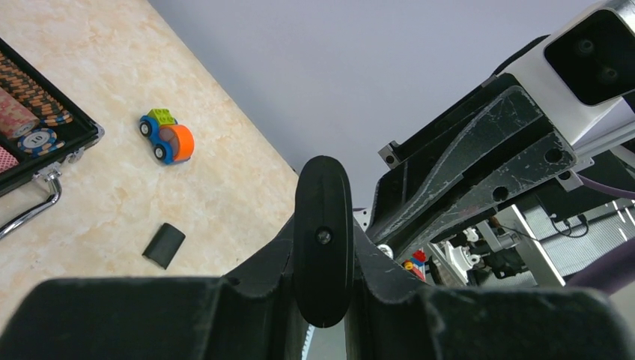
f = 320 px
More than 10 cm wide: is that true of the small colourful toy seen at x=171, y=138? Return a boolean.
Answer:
false
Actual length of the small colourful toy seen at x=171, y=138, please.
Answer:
10.2 cm
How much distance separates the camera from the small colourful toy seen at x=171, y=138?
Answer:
54.5 cm
